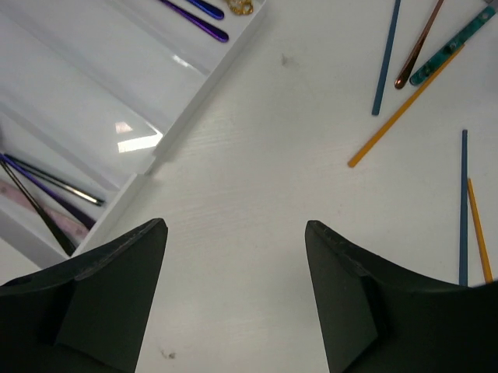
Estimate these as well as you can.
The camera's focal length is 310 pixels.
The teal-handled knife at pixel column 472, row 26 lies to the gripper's right.
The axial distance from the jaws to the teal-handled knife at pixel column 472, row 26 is 26.5 centimetres.
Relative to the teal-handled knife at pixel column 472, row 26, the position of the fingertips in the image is lower.
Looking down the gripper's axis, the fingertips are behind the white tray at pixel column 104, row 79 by 22.2 centimetres.
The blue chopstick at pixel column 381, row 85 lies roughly 27.7 centimetres from the fingertips.
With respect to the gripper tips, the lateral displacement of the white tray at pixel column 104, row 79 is 15.1 centimetres to the left.
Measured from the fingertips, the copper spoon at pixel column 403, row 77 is 29.4 centimetres away.
